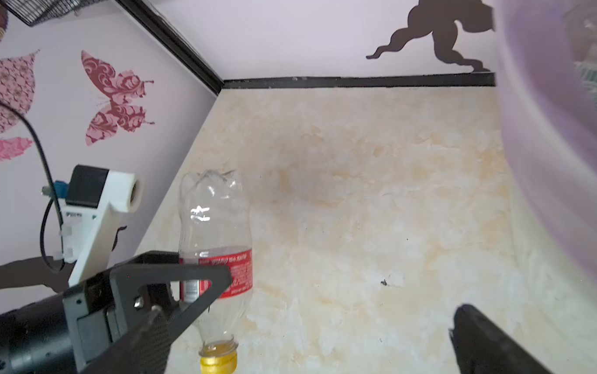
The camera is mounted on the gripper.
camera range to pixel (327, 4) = 45cm.
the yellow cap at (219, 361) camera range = 22cm.
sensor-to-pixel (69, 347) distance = 23cm.
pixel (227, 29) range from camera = 60cm.
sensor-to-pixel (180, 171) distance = 72cm.
